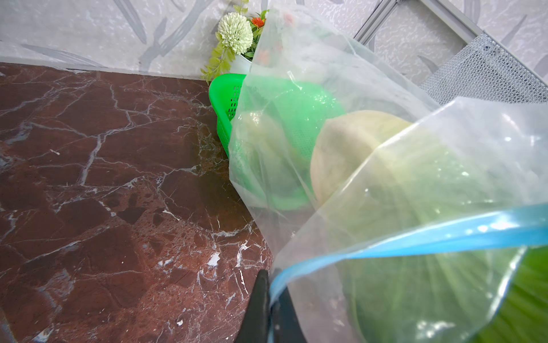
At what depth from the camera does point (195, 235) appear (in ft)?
0.98

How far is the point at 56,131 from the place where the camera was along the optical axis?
0.28 metres

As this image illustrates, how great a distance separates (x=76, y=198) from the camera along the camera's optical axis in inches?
9.86

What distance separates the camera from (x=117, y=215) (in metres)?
0.26

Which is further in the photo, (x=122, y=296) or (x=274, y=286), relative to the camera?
(x=122, y=296)

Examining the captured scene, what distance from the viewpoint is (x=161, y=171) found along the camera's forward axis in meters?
0.32

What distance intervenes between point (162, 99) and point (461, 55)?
696 millimetres

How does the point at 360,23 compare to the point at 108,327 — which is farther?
the point at 360,23

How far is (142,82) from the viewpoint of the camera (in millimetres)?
384

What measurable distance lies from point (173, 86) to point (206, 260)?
344mm

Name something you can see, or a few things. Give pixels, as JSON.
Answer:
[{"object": "blue zip strip", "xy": [415, 240]}]

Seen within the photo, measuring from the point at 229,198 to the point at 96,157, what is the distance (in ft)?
0.68

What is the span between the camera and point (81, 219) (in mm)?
244

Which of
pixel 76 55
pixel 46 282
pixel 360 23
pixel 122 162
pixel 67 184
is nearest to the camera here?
pixel 46 282

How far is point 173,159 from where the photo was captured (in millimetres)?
339

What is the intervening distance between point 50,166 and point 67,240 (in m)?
0.10

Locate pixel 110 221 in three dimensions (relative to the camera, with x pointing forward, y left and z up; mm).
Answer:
(256, 216, -64)

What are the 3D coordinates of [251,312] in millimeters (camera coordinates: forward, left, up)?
(69, 8, -47)
